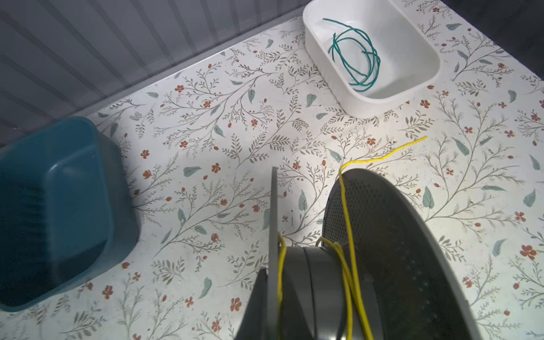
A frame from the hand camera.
Tell me the distance from the viewpoint to the surface at <305, 233>. Answer in a sentence.

The photo places the surface at <305, 233> at a depth of 29.6 cm.

Find the distance between the surface at <416, 127> and the camera. Answer in a sentence.

The surface at <416, 127> is at a depth of 33.9 cm.

What distance separates the surface at <320, 171> from the camera? Answer in a sentence.

The photo places the surface at <320, 171> at a depth of 32.6 cm.

